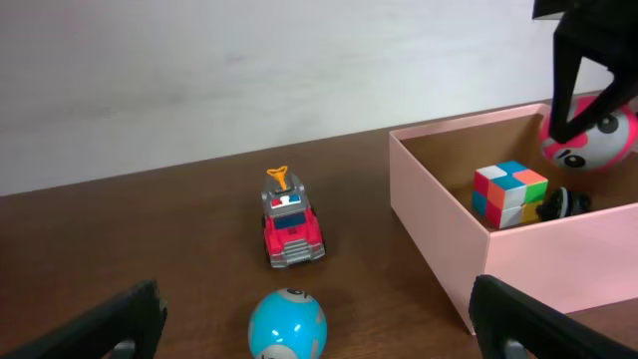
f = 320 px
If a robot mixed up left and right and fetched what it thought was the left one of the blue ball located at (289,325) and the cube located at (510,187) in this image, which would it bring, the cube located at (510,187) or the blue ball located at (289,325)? the cube
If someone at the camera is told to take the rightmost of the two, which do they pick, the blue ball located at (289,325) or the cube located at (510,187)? the cube
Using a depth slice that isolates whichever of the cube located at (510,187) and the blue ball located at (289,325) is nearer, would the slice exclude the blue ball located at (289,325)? no
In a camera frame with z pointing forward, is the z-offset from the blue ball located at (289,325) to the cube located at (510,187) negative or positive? positive
